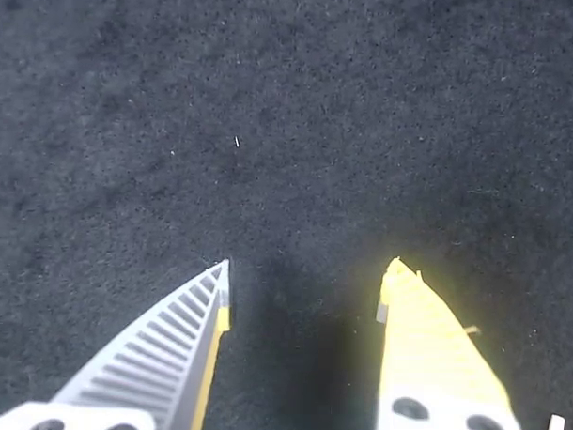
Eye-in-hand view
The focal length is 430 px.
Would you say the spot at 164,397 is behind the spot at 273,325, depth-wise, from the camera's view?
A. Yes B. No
B. No
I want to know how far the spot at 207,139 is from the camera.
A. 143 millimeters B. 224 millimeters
A. 143 millimeters
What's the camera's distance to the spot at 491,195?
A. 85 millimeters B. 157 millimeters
B. 157 millimeters
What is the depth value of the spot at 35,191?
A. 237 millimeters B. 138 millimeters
B. 138 millimeters
